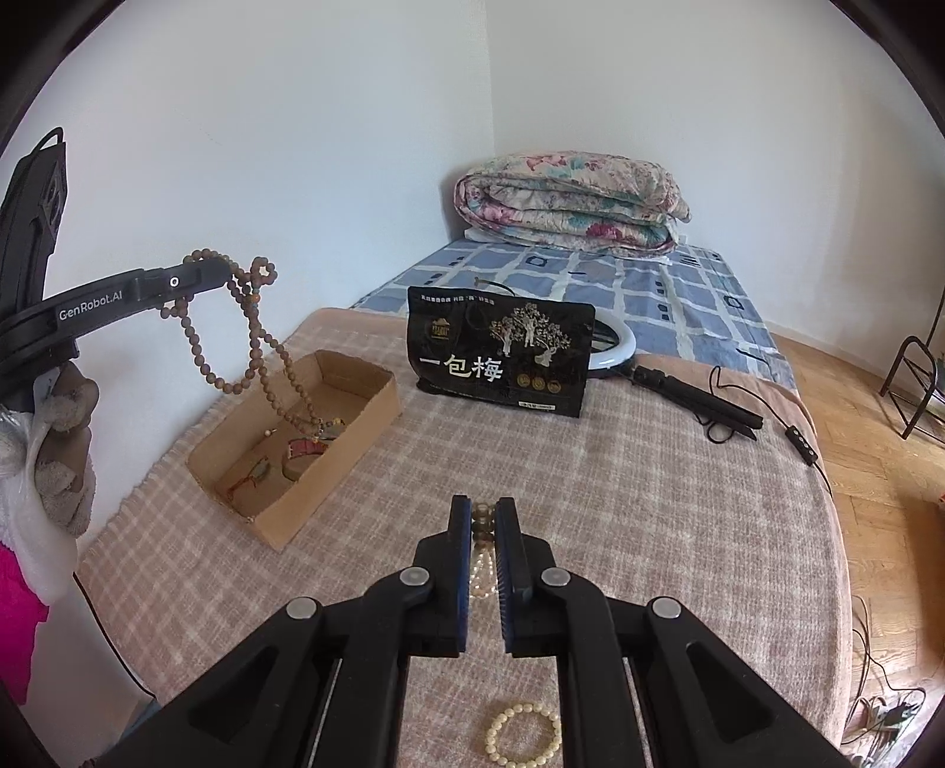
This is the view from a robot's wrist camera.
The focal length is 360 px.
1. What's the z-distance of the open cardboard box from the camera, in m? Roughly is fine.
0.37
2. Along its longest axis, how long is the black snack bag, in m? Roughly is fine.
0.24
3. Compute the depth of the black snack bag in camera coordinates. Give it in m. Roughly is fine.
0.45
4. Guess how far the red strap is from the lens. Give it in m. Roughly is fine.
0.36
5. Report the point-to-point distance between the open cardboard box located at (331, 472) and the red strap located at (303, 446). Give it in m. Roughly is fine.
0.04
